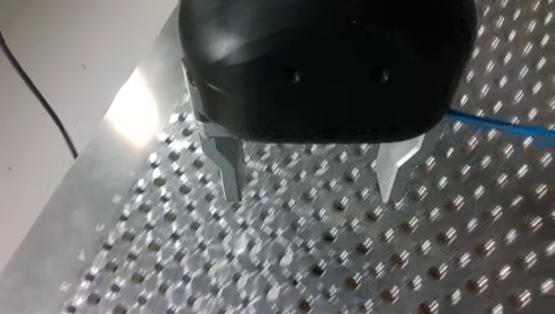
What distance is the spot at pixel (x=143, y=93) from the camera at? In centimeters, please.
roughly 30.8 centimeters

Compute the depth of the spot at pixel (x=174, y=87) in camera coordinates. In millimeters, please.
roughly 305 millimeters

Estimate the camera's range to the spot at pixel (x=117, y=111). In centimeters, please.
roughly 30.3 centimeters

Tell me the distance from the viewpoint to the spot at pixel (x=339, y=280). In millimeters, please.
roughly 219 millimeters

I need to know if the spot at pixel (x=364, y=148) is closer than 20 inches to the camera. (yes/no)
yes

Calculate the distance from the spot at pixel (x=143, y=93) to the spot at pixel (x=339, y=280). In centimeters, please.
roughly 20.3 centimeters

